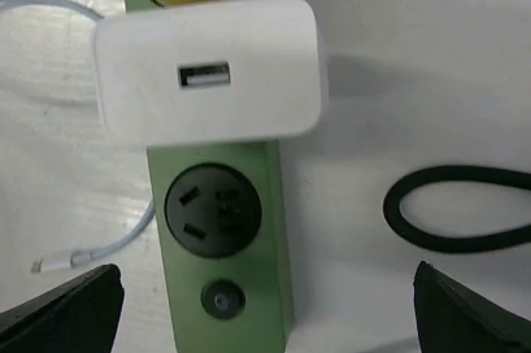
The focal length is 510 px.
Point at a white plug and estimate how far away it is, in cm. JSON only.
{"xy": [234, 69], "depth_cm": 11.6}
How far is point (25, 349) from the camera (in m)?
0.097
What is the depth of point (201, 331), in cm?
20.3
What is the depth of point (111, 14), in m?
0.206
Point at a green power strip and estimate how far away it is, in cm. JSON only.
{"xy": [251, 340], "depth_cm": 20.0}
